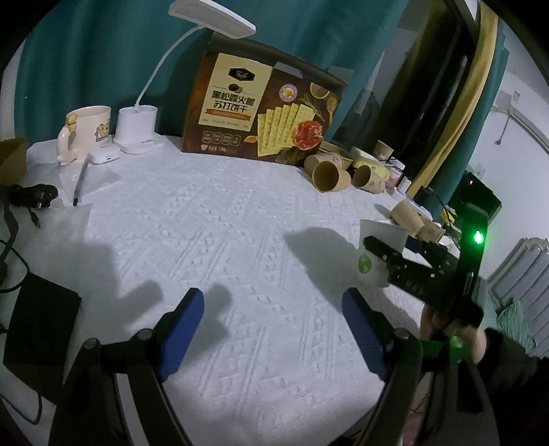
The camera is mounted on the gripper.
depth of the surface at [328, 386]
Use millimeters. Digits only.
154

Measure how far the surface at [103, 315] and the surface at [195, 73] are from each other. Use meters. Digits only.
0.494

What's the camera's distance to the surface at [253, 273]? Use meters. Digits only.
0.228

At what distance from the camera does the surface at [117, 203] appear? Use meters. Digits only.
0.220

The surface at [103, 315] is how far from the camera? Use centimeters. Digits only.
12.6

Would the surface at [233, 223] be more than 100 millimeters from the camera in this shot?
Yep.

